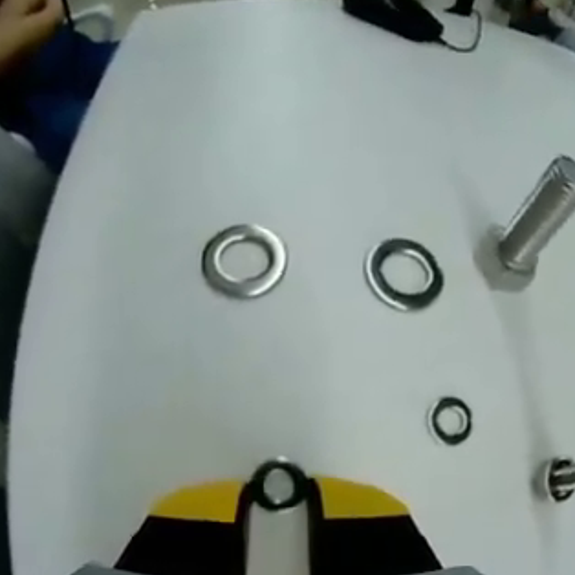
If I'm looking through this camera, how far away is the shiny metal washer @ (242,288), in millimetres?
Roughly 159 millimetres

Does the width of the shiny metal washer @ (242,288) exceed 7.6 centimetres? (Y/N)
N

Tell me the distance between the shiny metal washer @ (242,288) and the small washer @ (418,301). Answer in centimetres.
Roughly 7.4 centimetres

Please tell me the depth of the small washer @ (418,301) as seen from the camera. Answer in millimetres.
Roughly 154 millimetres

